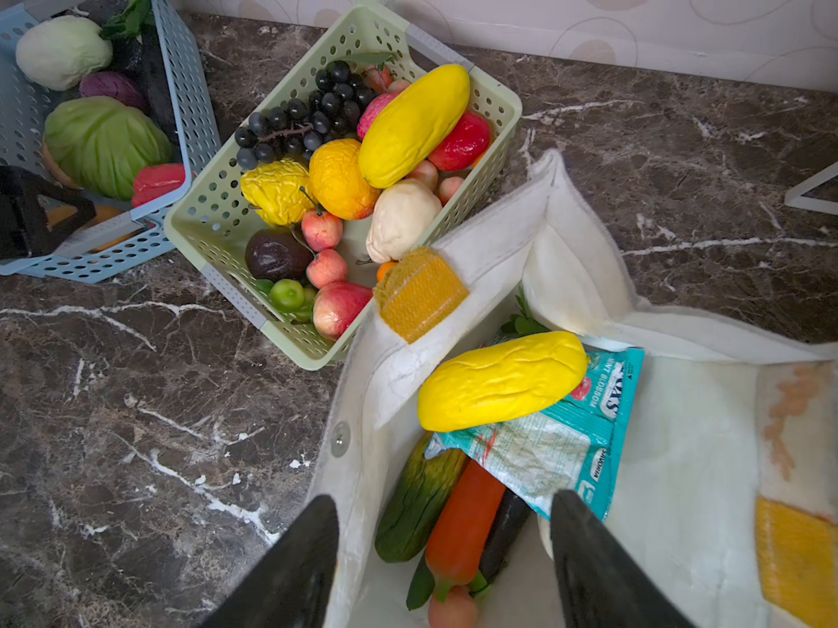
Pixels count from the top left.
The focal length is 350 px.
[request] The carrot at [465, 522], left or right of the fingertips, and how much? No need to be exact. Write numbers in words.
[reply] Right: two centimetres
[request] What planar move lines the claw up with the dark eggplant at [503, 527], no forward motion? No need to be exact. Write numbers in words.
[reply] Right: five centimetres and down: twenty centimetres
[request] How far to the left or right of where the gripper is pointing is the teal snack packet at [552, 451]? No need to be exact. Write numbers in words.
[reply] Right: eight centimetres
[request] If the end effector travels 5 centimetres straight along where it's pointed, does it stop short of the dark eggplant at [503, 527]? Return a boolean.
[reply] True
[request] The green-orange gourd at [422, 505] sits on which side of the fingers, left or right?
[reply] Left
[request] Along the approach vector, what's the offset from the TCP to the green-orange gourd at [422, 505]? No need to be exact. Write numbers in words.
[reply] Thirteen centimetres
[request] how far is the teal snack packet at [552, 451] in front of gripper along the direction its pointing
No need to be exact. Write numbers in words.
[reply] Eleven centimetres
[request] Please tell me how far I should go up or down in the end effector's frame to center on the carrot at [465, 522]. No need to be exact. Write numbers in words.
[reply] Down: seventeen centimetres
